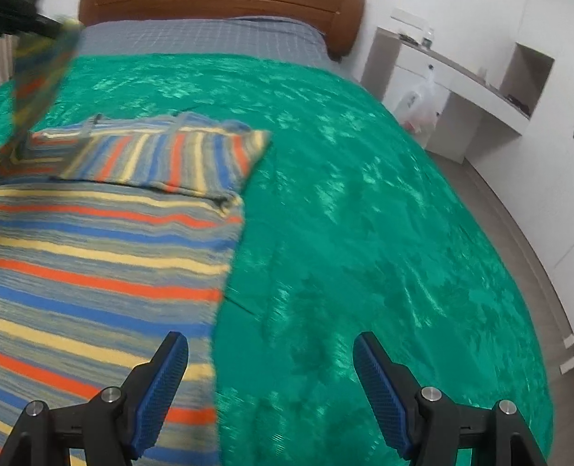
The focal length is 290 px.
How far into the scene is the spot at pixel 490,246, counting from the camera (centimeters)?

Approx. 35.8 centimeters.

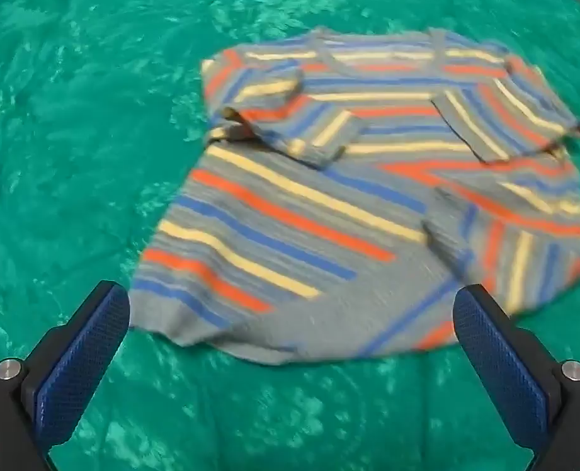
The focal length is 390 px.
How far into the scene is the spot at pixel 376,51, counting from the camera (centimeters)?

Approx. 42.0 centimeters.

